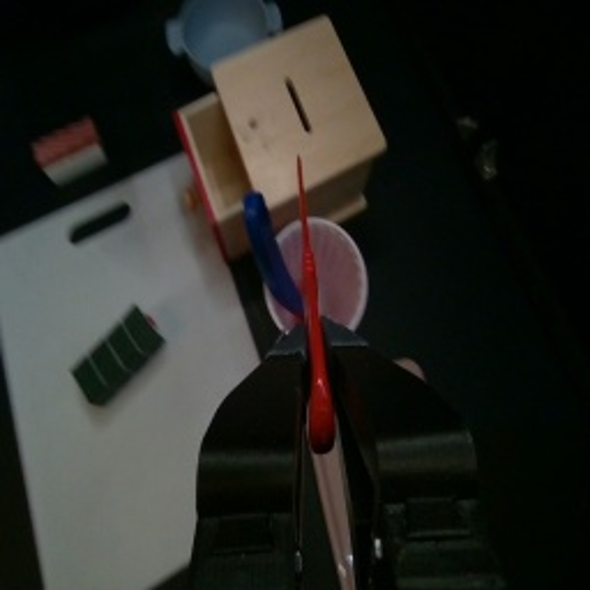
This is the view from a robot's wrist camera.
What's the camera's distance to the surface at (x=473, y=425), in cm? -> ~40.1 centimetres.
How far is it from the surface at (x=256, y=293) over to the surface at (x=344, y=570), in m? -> ~0.248 metres.
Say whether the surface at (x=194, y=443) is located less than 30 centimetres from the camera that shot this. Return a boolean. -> False
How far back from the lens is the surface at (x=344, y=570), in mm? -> ~366 millimetres.
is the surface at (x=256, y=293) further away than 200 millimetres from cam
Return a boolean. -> True
